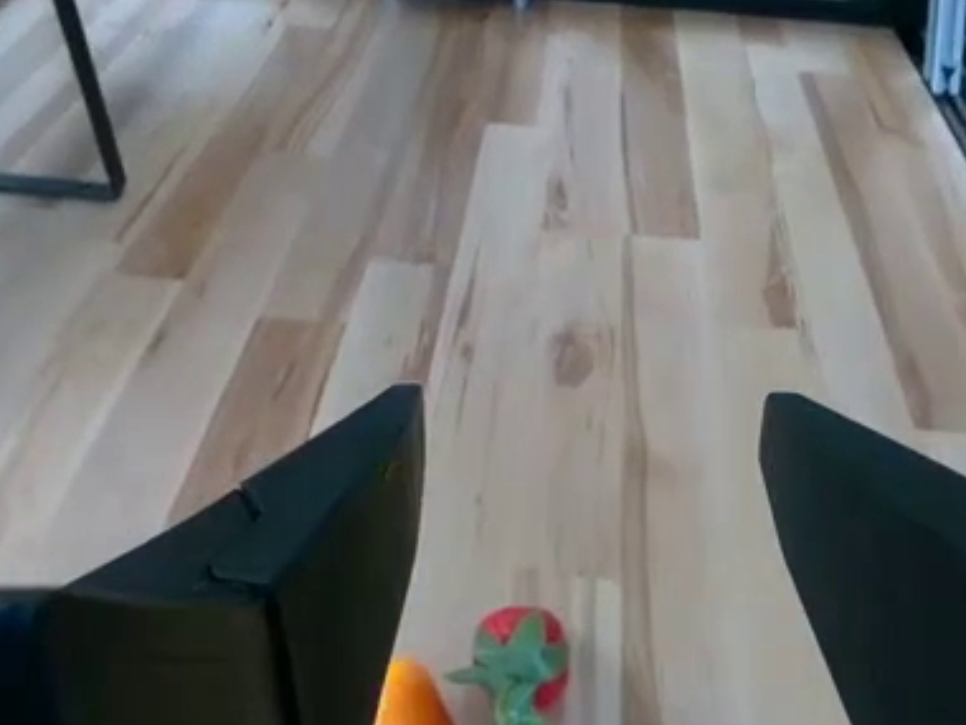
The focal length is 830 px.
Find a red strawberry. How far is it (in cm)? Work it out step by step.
Position in the image: (521, 642)
Opposite edges: (475, 640), (561, 693)
Size in the image = √((561 − 475)² + (693 − 640)²) = 101 px
Physical size ≈ 3.2 cm
Depth = focal length × physical size / size in the image = 830 × 3.2 / 101 = 26.3 cm
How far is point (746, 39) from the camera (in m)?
0.660
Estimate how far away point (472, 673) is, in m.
0.267
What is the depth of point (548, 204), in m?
0.482
